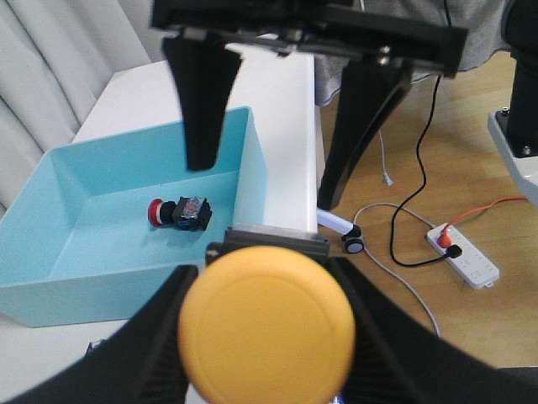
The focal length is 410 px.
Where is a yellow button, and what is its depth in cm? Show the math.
Pixel: (266, 330)
Endpoints: (178, 325), (354, 325)
Span in pixels = 354 - 178 = 176 px
True span ≈ 3.8 cm
Distance = focal length * true span / span in pixels = 410 * 3.8 / 176 = 8.9 cm
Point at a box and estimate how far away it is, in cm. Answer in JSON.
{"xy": [85, 258], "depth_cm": 55.8}
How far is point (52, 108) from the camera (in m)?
0.769
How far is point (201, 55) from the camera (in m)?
0.207
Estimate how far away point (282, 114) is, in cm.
67.8
